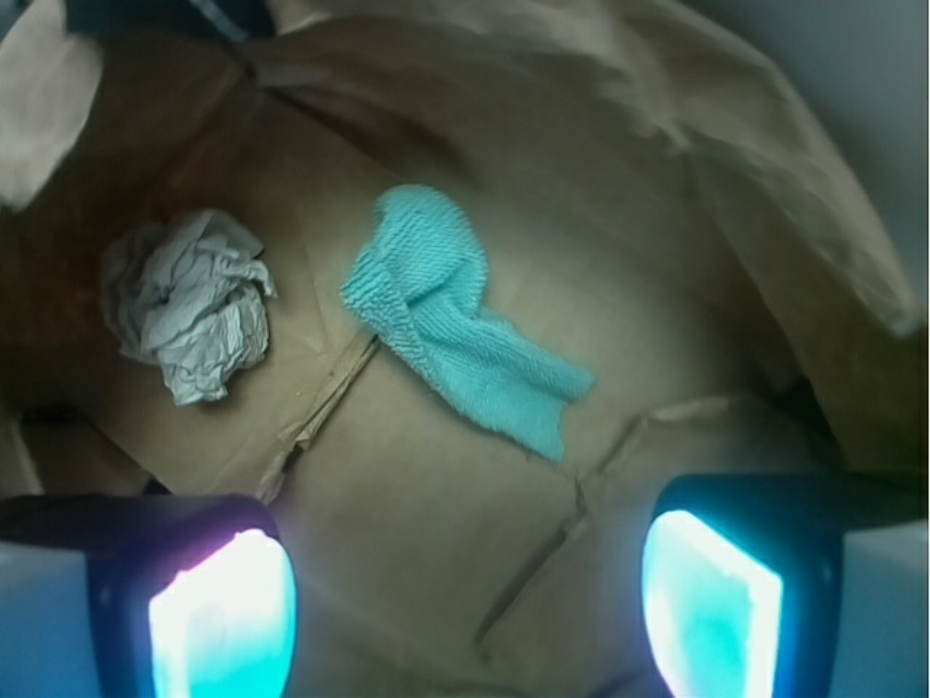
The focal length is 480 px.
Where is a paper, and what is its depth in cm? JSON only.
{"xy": [189, 303], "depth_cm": 15.2}
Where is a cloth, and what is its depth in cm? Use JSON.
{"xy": [449, 326], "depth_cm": 15.7}
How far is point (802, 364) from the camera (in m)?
0.127
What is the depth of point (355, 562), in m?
0.189
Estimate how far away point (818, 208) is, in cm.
8.8
